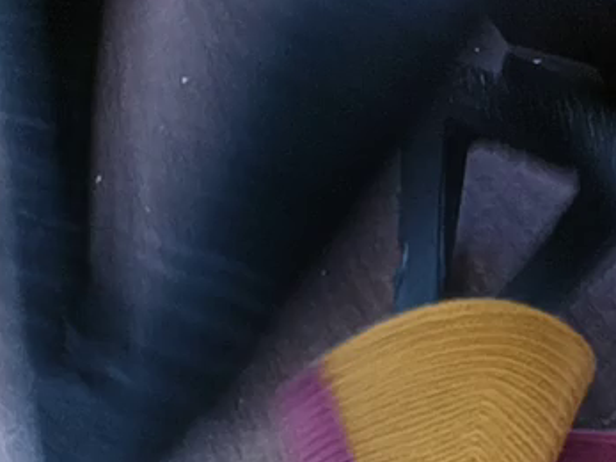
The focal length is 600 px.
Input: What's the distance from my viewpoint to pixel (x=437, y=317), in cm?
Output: Depth: 9.3 centimetres.
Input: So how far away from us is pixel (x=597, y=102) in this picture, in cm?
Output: The depth is 10.5 centimetres.
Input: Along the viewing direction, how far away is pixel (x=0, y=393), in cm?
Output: About 13.5 centimetres from the camera.
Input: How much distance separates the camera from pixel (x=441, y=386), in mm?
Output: About 89 millimetres from the camera.
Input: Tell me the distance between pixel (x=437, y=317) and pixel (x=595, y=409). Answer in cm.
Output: 5.7 centimetres
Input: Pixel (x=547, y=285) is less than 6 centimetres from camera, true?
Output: No
